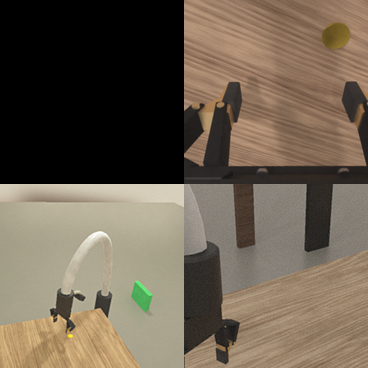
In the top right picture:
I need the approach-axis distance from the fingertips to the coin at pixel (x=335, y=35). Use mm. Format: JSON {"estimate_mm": 43}
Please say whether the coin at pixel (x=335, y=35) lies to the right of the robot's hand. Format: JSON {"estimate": true}
